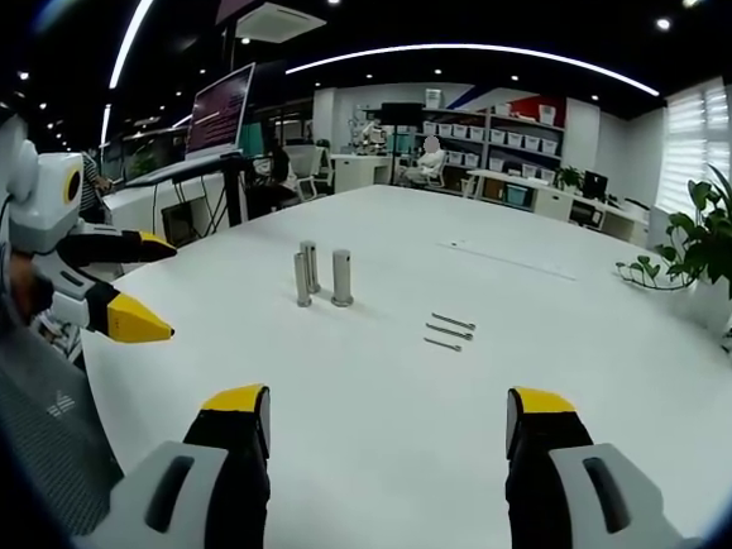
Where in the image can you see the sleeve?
[36,399]

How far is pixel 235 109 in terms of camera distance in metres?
0.520

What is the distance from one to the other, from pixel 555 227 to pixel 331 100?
20.456ft

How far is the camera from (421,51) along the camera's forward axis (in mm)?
3654

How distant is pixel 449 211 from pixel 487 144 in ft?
14.737

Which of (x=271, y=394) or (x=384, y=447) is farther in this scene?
(x=271, y=394)

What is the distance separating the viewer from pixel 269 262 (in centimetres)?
41.2

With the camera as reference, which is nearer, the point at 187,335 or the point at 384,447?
the point at 384,447

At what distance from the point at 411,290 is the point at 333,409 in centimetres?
20.1

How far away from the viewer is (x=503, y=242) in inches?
21.58

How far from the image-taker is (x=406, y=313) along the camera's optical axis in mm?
303

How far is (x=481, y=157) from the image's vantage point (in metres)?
4.331

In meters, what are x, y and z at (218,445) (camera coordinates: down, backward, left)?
(0.073, -0.084, 0.064)

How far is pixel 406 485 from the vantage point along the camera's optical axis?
12.9cm

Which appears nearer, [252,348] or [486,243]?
[252,348]

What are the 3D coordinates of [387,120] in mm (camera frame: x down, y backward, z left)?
(-2282, -3517, -305)

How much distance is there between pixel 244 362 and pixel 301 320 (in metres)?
0.082

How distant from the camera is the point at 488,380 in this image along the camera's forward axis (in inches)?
8.23
